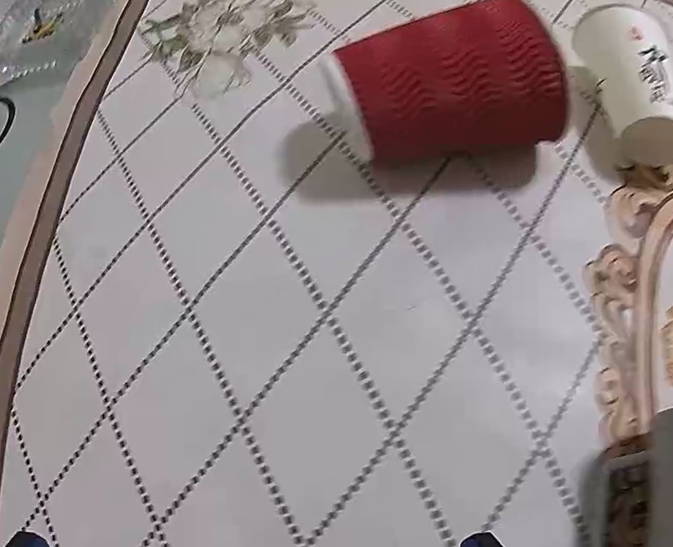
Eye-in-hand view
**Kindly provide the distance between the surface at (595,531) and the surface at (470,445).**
roughly 7.4 cm

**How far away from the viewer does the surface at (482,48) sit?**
roughly 20.5 cm

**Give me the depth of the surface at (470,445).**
roughly 19.6 cm

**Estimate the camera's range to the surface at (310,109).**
roughly 28.7 cm

